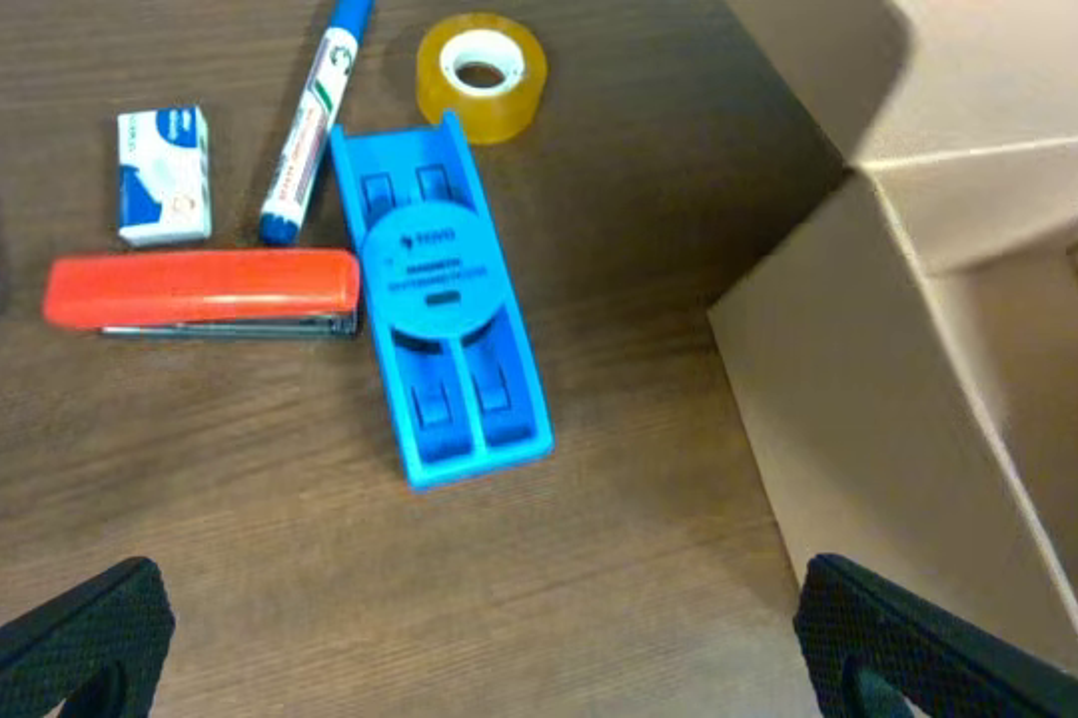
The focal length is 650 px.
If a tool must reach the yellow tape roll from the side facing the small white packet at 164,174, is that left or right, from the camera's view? left
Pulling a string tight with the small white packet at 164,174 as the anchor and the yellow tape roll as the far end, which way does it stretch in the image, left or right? right
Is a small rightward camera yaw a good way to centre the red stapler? no
